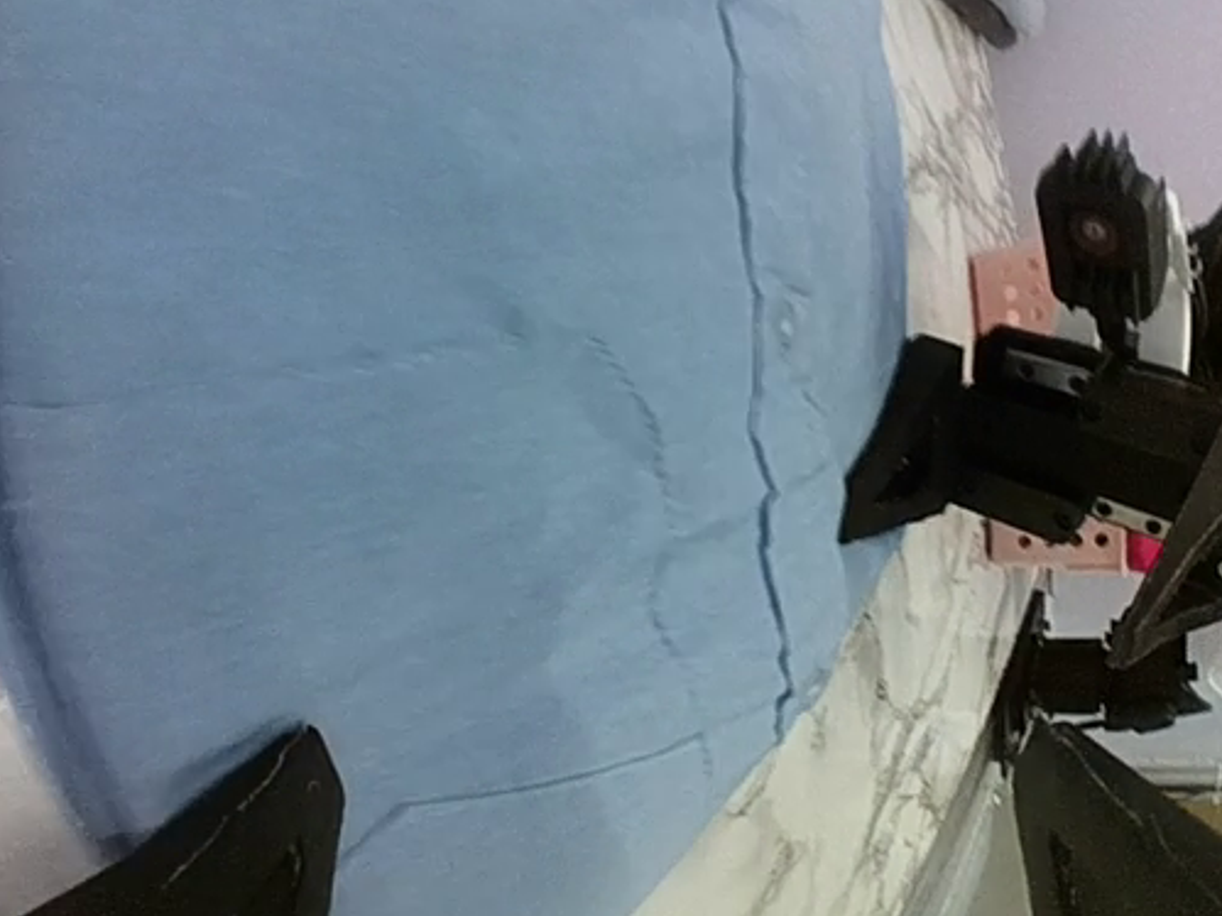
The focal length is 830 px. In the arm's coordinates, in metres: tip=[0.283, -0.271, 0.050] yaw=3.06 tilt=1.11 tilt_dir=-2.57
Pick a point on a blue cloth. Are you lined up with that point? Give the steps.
Blue cloth: pixel (390, 184)
Where the gripper would land, going straight down: (451, 731)
Offset right in the image ≈ -0.017 m
Offset up in the image ≈ 0.080 m
Image right, in the arm's axes = (cos(yaw), sin(yaw)) = (cos(3.06), sin(3.06)) = (-0.997, 0.082)
Image up, in the arm's axes = (-sin(yaw), cos(yaw)) = (-0.082, -0.997)
Move = offset right × image right + offset up × image up = -0.017 × (-0.997, 0.082) + 0.080 × (-0.082, -0.997) = (0.010, -0.081) m
New position = tip + move = (0.283, -0.271) + (0.010, -0.081) = (0.293, -0.352) m
Length of the move = √(0.010² + (-0.081)²) = 0.082 m
Lined up (within 0.02 m)? 0.082 ≥ 0.02, so no
